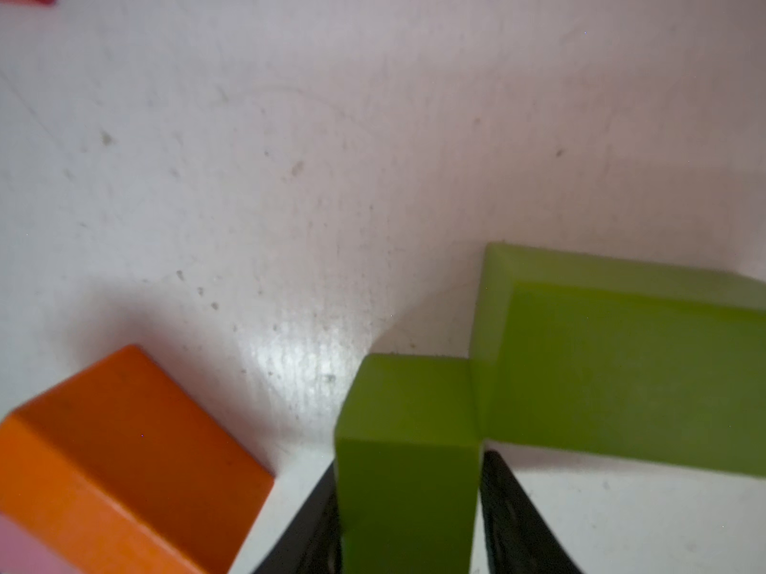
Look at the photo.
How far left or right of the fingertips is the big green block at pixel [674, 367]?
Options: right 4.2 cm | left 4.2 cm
right 4.2 cm
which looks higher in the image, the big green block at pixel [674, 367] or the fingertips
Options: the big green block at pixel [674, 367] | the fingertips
the big green block at pixel [674, 367]
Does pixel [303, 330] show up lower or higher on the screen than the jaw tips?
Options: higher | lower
higher
